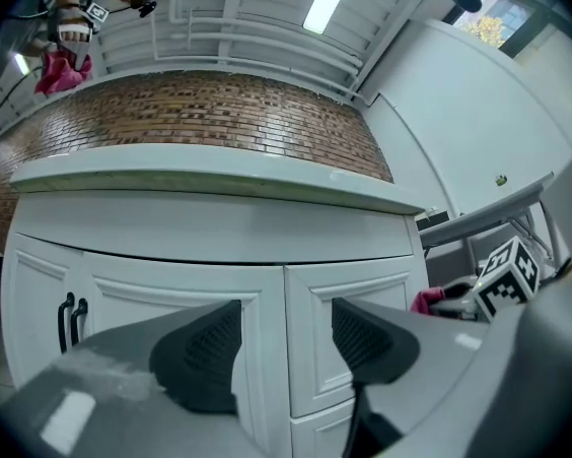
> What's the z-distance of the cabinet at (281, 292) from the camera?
The cabinet at (281, 292) sits about 0.181 meters away.
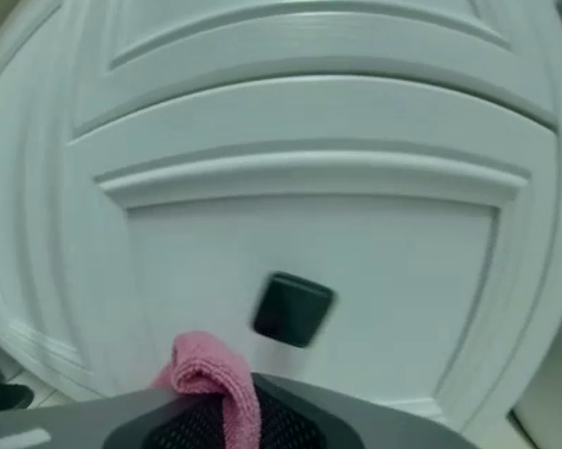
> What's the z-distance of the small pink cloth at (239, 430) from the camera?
The small pink cloth at (239, 430) sits about 0.063 meters away.
